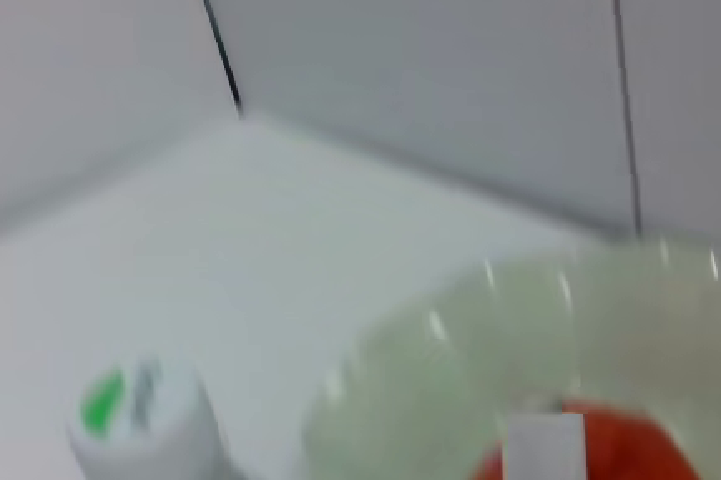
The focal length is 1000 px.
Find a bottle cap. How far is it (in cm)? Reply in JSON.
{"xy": [142, 429], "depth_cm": 22.0}
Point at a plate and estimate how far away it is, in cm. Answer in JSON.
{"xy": [706, 341], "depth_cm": 41.8}
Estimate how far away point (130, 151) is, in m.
0.83
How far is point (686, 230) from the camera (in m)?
0.52
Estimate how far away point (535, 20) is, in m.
0.54
